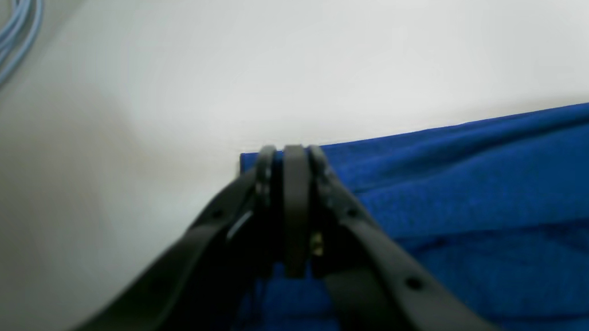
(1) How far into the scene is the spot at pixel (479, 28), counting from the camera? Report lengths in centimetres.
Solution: 22.4
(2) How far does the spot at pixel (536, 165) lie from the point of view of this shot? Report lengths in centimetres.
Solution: 19.1
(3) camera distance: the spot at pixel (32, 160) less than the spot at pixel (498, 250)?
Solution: no
